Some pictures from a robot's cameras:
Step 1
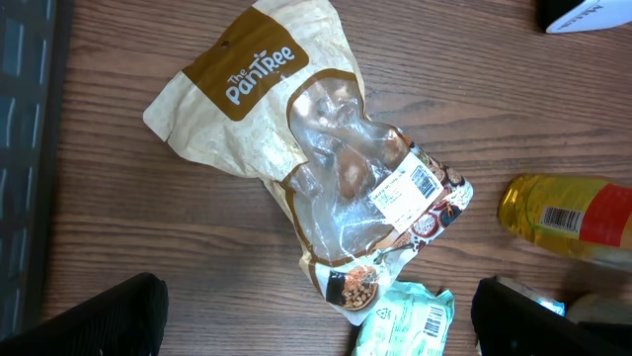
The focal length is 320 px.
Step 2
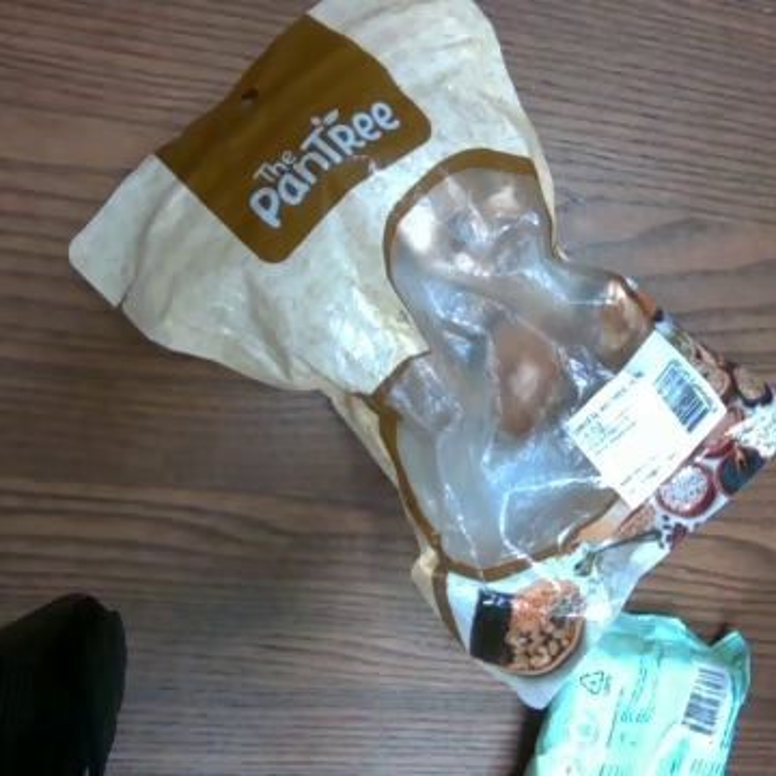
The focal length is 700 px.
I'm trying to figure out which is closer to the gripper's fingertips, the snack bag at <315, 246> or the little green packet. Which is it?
snack bag
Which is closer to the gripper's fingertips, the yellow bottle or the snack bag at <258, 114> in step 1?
snack bag
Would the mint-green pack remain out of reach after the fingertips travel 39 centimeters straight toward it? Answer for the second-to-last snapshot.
no
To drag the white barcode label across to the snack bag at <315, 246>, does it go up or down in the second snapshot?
up
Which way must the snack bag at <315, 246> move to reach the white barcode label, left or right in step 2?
right
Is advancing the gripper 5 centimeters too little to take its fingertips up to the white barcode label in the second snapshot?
yes
